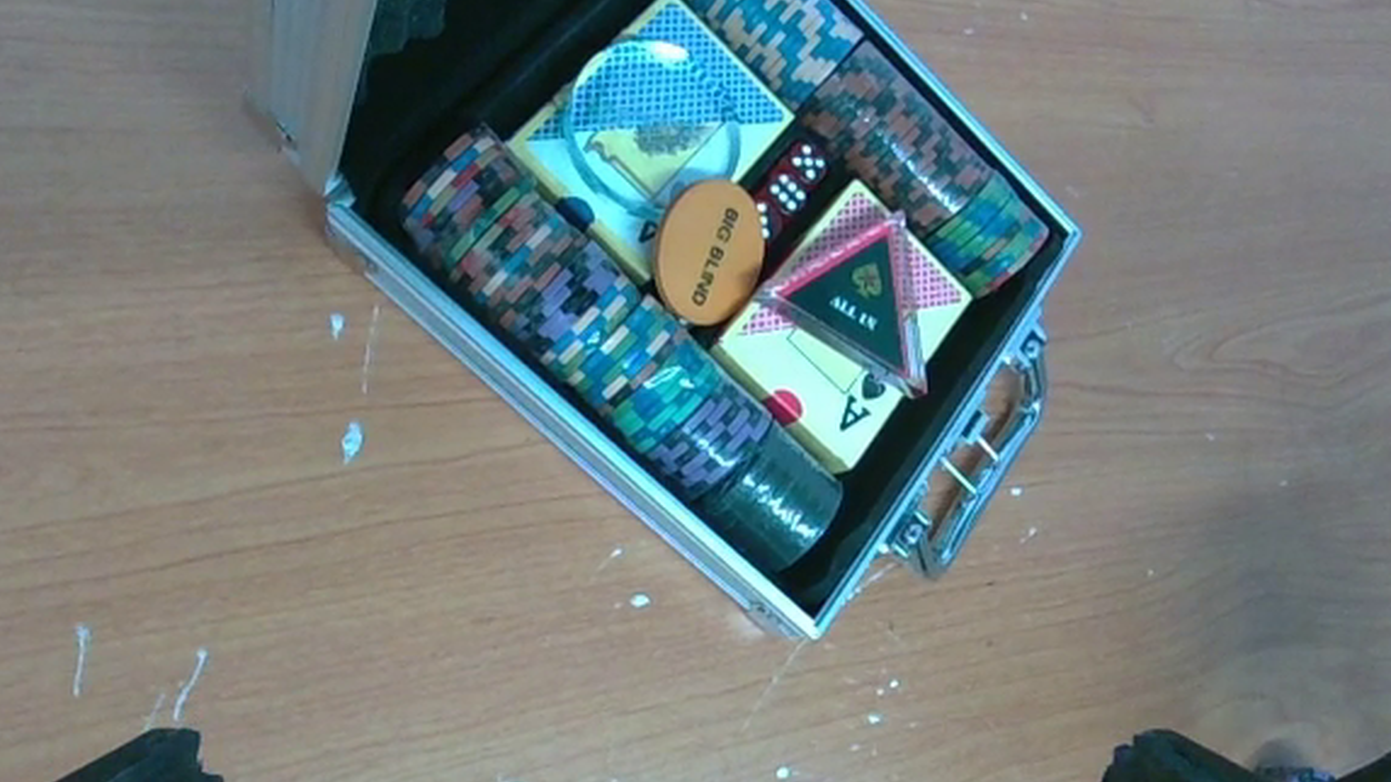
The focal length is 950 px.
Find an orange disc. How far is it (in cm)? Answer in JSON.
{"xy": [712, 229], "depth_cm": 31.7}
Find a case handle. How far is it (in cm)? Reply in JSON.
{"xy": [928, 545], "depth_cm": 34.4}
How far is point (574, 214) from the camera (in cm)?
31.3
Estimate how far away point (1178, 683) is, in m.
0.401
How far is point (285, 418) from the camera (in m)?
0.298
